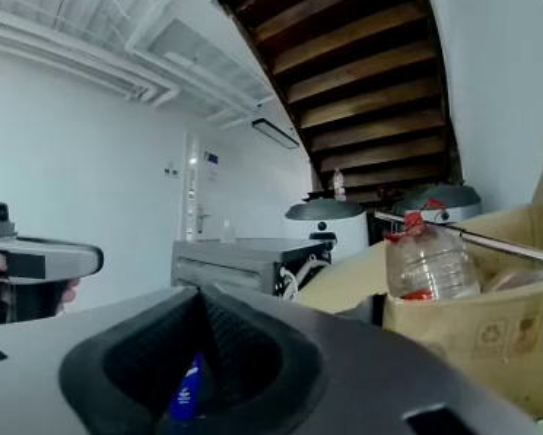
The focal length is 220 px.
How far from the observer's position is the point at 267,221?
366.1 cm

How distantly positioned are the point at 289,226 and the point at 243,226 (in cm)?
180.2

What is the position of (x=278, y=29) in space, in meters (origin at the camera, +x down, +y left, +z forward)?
(-1.267, -0.127, 1.219)

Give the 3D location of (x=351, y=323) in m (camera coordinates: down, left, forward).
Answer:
(0.039, -0.031, 0.083)

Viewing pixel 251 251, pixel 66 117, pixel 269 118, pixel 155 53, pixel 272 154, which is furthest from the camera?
pixel 272 154

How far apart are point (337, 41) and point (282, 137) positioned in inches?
78.17

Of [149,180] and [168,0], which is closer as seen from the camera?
[168,0]

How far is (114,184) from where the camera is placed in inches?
66.95

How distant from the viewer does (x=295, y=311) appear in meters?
0.090

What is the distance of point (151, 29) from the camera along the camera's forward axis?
108.5cm

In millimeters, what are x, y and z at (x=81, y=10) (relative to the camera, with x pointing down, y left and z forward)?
(-1611, 1388, 805)

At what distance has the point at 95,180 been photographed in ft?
5.063

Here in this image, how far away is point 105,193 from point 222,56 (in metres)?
1.791

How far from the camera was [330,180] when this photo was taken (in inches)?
95.84

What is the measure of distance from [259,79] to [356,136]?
1075mm

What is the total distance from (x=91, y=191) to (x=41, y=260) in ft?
6.599

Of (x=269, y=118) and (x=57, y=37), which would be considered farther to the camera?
(x=269, y=118)

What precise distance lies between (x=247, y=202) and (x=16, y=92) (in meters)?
3.063

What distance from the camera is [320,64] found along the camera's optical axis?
4.826 feet

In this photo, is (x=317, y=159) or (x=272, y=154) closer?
(x=317, y=159)

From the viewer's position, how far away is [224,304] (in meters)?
0.095

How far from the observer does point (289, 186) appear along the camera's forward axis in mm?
4291

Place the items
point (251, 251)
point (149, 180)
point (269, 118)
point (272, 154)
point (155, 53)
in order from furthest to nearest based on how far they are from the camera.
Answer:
point (272, 154) > point (269, 118) > point (149, 180) > point (155, 53) > point (251, 251)
